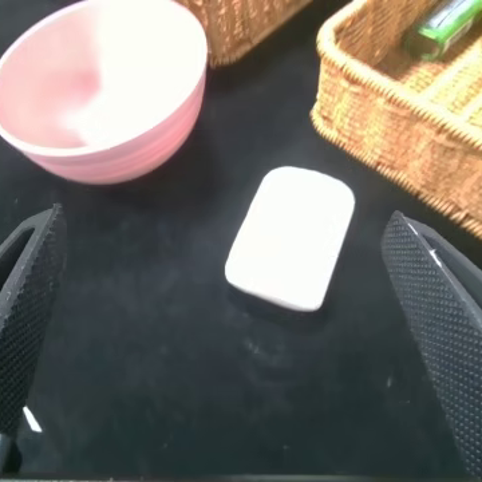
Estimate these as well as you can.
Order the soap bar at pixel (x=280, y=265) and the pink bowl by distance to the camera: which is closest? The soap bar is nearer.
Does the soap bar at pixel (x=280, y=265) fit in 0.03 m of space side to side? No.
Straight-line distance, the pink bowl at pixel (x=95, y=91) to the soap bar at pixel (x=280, y=265)? Roughly 0.208 m.
